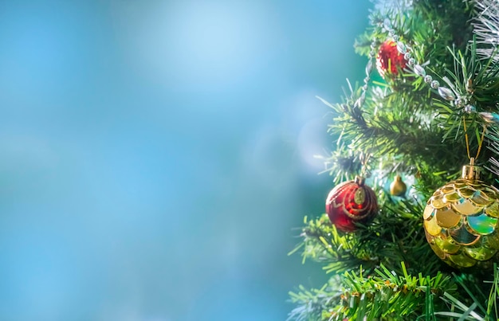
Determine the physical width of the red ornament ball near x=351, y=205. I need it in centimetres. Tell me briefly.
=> Around 5.9 cm across.
